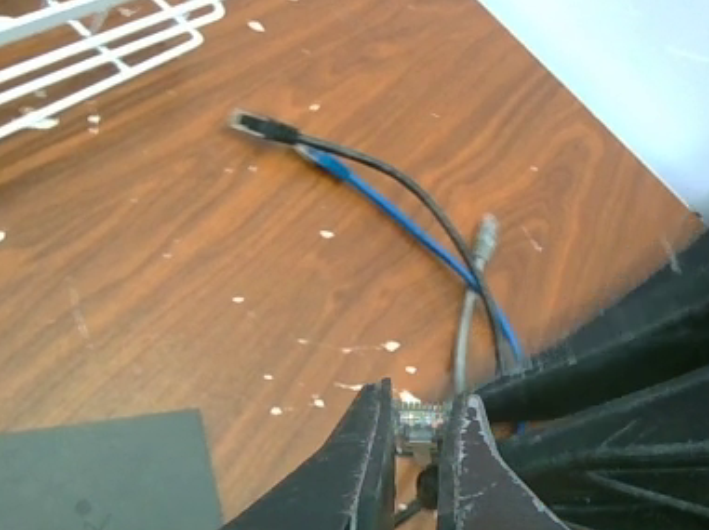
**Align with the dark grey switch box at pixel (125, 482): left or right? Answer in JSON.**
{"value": "left"}

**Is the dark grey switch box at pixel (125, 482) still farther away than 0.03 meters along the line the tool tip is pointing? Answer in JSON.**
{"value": true}

